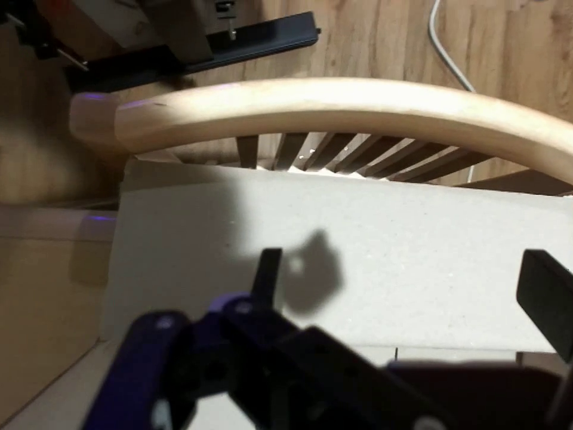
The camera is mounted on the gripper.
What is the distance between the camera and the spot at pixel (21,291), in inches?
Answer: 16.5 in
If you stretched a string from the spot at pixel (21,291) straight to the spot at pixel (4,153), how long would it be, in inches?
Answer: 34.2 in
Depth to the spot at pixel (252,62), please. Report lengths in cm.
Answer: 117.2 cm
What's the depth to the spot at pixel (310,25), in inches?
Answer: 44.7 in
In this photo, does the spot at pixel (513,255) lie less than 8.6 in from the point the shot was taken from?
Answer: No
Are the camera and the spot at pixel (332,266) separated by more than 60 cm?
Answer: No
